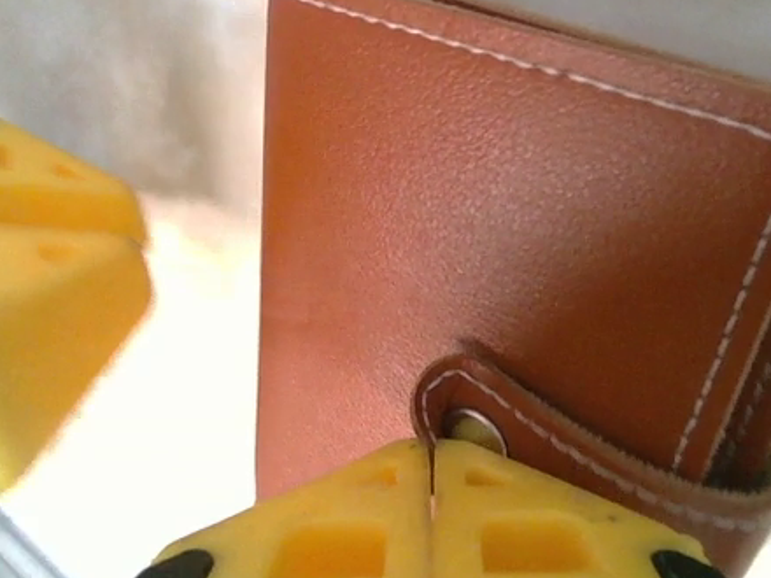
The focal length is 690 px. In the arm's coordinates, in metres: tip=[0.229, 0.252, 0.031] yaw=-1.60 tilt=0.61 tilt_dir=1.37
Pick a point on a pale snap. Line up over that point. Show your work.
Pale snap: at (475, 424)
Going straight down, the gripper lands at: (511, 399)
Offset right in the image ~ 0.004 m
Offset up in the image ~ 0.007 m, ignoring height (the point only appears below the landing spot because of the viewpoint)
Image right, in the arm's axes = (cos(yaw), sin(yaw)) = (cos(-1.60), sin(-1.60)) = (-0.029, -1.000)
Image up, in the arm's axes = (-sin(yaw), cos(yaw)) = (1.000, -0.029)
Move = offset right * image right + offset up * image up = 0.004 * (-0.029, -1.000) + 0.007 * (1.000, -0.029) = (0.007, -0.004) m
New position = tip + move = (0.229, 0.252) + (0.007, -0.004) = (0.236, 0.248) m
Distance to move = sqrt(0.007**2 + (-0.004)**2) = 0.008 m
Lined up already (within 0.02 m)? 0.008 < 0.02, so yes
